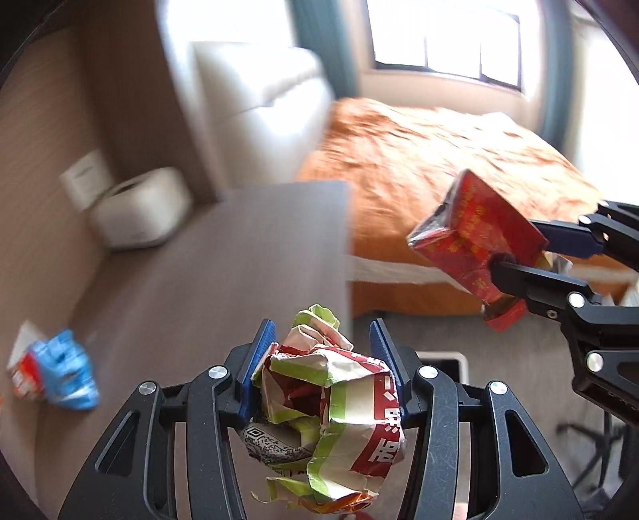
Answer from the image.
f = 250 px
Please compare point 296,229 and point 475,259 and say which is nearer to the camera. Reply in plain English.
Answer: The nearer to the camera, of point 296,229 and point 475,259, is point 475,259.
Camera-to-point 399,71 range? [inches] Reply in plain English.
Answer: Along the camera's viewing axis, point 399,71 is 61.1 inches out.
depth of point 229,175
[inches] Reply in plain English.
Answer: From the lens, point 229,175 is about 21.6 inches away.
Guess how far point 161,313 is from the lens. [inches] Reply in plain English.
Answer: Point 161,313 sits 9.2 inches from the camera.
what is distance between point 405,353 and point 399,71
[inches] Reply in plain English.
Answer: Point 405,353 and point 399,71 sit about 94.0 inches from each other.
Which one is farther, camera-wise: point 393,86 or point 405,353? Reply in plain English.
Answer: Given point 393,86 and point 405,353, the farther one from the lens is point 393,86.
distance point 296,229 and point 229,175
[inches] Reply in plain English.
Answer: As the crow flies, point 296,229 to point 229,175 is 14.5 inches.
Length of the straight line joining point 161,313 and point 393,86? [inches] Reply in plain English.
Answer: The actual distance between point 161,313 and point 393,86 is close to 92.7 inches.
